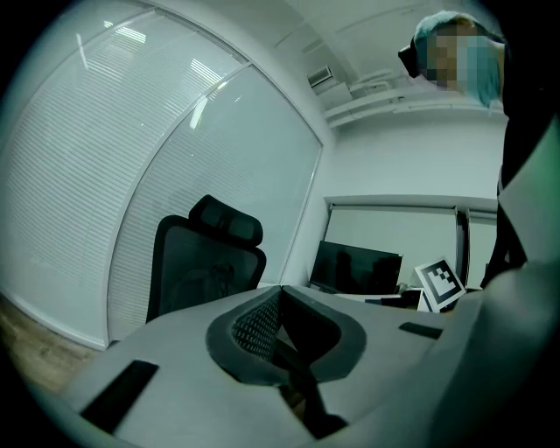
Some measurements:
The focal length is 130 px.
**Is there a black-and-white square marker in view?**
Yes, there is a black-and-white square marker in view.

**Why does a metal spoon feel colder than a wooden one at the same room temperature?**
Metal conducts heat away from your hand faster than wood does.

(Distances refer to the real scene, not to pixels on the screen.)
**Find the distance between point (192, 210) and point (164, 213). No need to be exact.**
278 millimeters

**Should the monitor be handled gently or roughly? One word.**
Gently

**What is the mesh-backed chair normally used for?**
Sitting at a desk

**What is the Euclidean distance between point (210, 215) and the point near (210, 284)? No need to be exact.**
295 millimeters

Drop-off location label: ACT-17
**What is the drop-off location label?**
The drop-off location label is ACT-17.

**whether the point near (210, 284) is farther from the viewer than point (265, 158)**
nope

